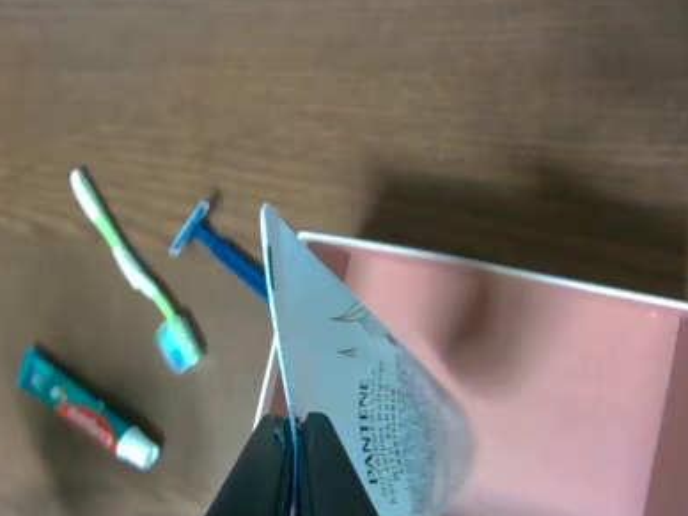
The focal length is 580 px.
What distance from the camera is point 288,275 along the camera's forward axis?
0.348 feet

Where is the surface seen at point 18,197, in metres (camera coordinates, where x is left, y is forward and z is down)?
(0.283, 0.474, -0.053)

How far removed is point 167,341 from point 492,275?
0.223 m

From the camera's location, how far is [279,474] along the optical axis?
0.247 ft

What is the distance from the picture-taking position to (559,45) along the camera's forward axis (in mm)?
357

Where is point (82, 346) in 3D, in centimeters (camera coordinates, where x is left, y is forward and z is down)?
(20.7, 43.7, 7.0)

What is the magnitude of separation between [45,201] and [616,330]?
1.419 ft

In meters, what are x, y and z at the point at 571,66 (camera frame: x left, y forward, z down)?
(-0.134, 0.353, -0.114)

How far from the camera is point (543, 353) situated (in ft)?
1.115

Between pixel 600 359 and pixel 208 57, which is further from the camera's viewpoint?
pixel 208 57

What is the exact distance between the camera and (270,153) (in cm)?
40.7

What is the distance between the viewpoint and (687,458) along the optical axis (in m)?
0.265

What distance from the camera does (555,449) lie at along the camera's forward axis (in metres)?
0.333

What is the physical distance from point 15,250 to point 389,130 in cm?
33.3

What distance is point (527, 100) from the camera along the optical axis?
0.359 m

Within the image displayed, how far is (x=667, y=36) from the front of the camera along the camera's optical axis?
0.340 metres

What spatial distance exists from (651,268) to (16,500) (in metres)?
0.484

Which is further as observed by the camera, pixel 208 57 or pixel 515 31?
pixel 208 57

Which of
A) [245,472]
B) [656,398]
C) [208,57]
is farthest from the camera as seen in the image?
[208,57]

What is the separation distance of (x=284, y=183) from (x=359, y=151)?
5.7cm

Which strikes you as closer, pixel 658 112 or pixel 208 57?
pixel 658 112

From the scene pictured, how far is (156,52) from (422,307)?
290 mm

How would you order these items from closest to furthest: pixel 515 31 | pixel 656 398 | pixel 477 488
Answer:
1. pixel 656 398
2. pixel 477 488
3. pixel 515 31
